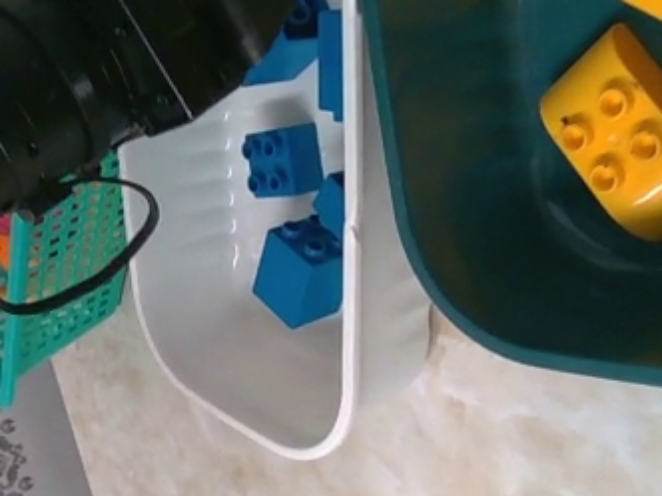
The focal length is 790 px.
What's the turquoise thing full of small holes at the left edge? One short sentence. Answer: It's a plastic basket.
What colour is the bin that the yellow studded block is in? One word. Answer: Teal
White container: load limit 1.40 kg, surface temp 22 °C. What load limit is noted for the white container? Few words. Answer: 1.40 kg
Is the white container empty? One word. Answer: No
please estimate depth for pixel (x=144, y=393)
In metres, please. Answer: 0.578m
